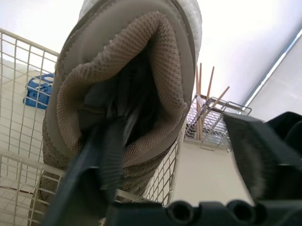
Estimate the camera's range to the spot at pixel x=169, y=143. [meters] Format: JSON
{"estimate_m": 0.101}

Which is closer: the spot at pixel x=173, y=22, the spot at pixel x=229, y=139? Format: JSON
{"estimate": "spot at pixel x=173, y=22"}

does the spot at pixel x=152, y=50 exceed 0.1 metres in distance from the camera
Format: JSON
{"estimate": false}

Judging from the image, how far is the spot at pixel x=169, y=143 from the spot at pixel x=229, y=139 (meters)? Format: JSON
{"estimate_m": 0.031}

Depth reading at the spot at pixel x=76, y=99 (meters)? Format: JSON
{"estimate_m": 0.072}

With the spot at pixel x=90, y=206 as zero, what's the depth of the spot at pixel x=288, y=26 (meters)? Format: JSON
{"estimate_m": 0.681}

